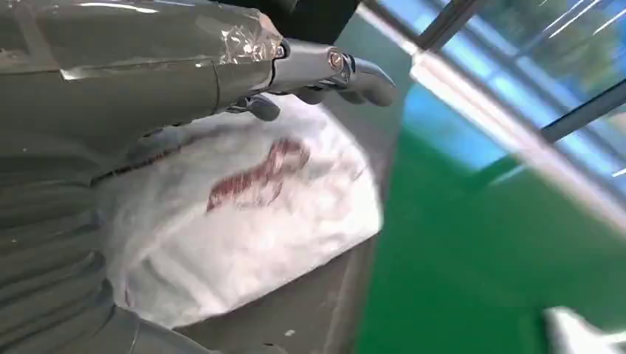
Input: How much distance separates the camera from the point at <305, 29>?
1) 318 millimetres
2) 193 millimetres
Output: 1) 318 millimetres
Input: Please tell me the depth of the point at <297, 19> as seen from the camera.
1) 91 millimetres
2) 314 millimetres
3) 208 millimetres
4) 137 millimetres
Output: 2) 314 millimetres
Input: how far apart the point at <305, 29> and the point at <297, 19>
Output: 12 millimetres
